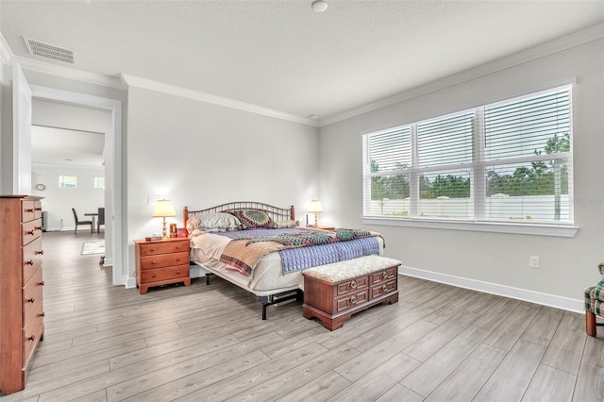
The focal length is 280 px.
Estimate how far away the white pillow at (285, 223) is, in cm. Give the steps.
Opposite edges: (277, 225), (295, 222)
True span ≈ 31.4 cm
Apparent span = √((295 − 277)² + (225 − 222)²) = 18 px
Depth = focal length × true span / apparent span = 280 × 31.4 / 18 = 488.4 cm
